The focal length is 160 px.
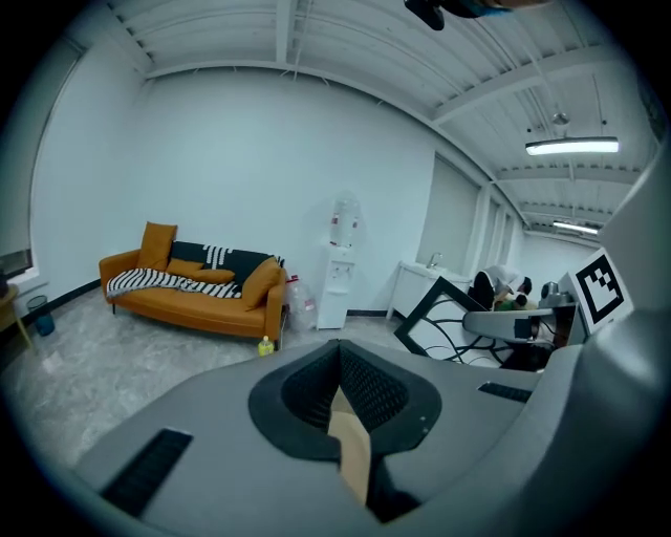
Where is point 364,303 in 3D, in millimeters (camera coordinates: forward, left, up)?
(2038, -340, -503)

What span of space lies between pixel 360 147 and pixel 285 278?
65.20 inches

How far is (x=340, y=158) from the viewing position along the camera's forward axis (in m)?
1.525

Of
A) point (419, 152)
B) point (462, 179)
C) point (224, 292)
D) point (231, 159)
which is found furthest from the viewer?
point (462, 179)

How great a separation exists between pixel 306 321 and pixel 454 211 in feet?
9.333

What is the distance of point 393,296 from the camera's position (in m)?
2.108

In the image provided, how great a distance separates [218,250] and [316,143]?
149.5cm

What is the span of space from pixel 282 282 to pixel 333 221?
74.0 centimetres

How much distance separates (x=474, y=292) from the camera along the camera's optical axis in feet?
6.147

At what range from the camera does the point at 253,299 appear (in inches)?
40.30

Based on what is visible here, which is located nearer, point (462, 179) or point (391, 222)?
point (391, 222)

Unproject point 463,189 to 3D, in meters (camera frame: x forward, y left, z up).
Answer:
(2.267, -2.281, 1.393)

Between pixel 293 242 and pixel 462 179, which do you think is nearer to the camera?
pixel 293 242

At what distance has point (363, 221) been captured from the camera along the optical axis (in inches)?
69.41

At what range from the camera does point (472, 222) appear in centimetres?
253.3

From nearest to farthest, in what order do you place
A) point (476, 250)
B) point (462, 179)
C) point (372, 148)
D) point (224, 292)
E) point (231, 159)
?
point (224, 292), point (231, 159), point (372, 148), point (462, 179), point (476, 250)

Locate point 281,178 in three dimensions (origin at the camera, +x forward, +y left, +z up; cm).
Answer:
(142.0, 57.3, 87.4)

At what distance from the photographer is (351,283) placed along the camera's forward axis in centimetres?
158.6

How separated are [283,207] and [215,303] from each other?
1.074 meters

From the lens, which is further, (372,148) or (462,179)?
(462,179)

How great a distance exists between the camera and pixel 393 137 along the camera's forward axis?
1.613 m

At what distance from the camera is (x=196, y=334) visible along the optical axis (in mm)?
1005

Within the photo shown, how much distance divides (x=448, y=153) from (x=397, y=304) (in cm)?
249.2
